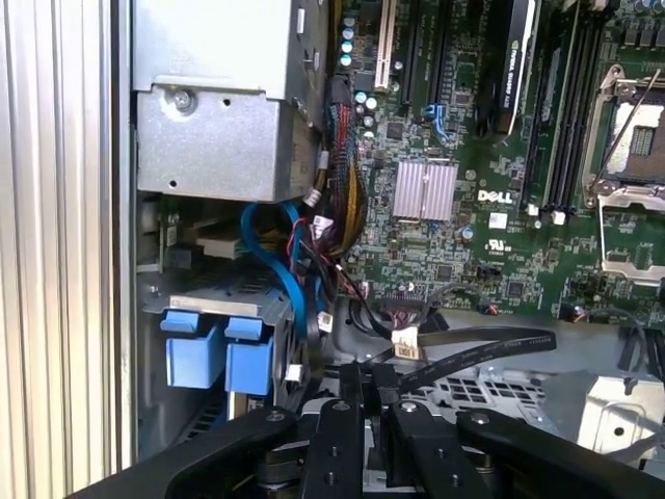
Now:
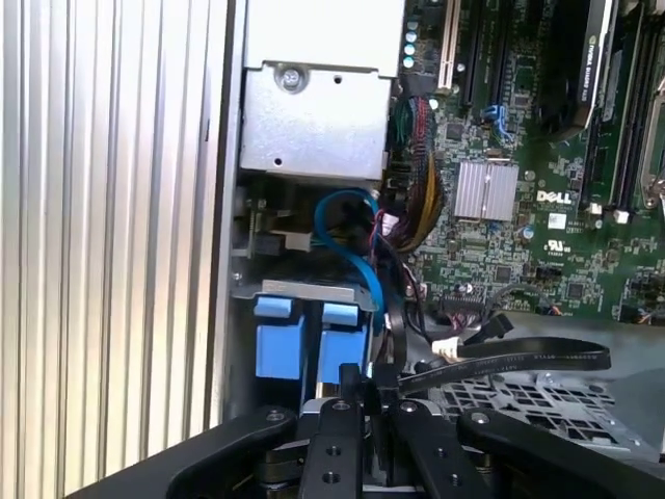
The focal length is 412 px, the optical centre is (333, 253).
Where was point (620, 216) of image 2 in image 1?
[557, 217]
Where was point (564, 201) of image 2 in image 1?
[505, 200]
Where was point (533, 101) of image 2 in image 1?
[474, 99]
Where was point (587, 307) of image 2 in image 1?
[527, 305]
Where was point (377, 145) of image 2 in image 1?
[268, 166]
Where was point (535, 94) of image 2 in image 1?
[476, 92]
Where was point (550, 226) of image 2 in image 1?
[491, 225]
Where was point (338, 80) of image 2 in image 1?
[227, 102]
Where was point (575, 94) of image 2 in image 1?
[498, 99]
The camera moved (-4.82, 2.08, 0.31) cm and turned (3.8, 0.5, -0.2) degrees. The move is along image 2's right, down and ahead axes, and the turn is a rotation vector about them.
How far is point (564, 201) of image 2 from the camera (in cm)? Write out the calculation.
Match in image 1: (505, 200)
Lens distortion: small
Corrected for the turn = (505, 200) rotated by (-3.8, -0.5, 0.2) degrees = (500, 228)
Shift in x = 500 - 564 = -64 px
Pixels from centre = 500 - 333 = 167 px
Depth = (focal length * move right - pixels from centre * move ahead) / shift = (412 * (-4.82) - 167 * 0.31) / (-64) = (-1985.84 - 51.77) / (-64) = -2037.61 / (-64) = 31.8 cm
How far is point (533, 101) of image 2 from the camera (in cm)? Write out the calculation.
Match in image 1: (474, 99)
Lens distortion: small
Corrected for the turn = (474, 99) rotated by (-3.8, -0.5, 0.2) degrees = (467, 130)
Shift in x = 467 - 533 = -66 px
Pixels from centre = 467 - 333 = 134 px
Depth = (focal length * move right - pixels from centre * move ahead) / shift = (412 * (-4.82) - 134 * 0.31) / (-66) = (-1985.84 - 41.54) / (-66) = -2027.38 / (-66) = 30.7 cm
